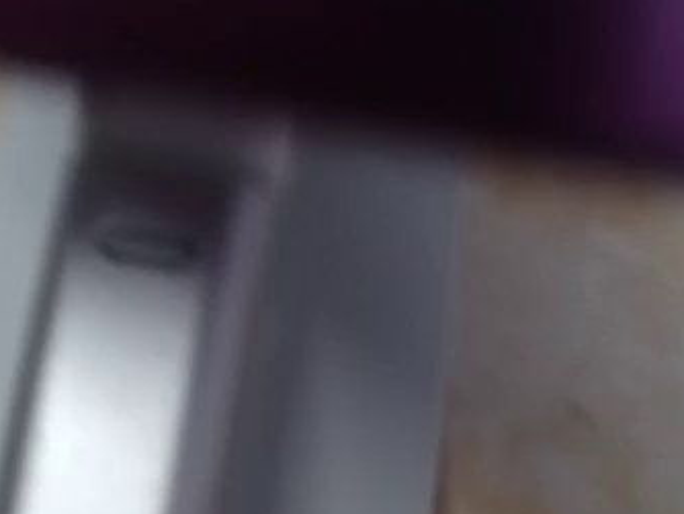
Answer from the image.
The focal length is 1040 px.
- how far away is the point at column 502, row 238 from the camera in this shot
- 147 millimeters
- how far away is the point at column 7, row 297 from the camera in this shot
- 135 millimeters
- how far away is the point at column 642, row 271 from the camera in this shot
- 146 millimeters
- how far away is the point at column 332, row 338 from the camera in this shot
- 132 millimeters
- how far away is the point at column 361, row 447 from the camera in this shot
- 125 millimeters
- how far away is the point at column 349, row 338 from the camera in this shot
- 132 millimeters
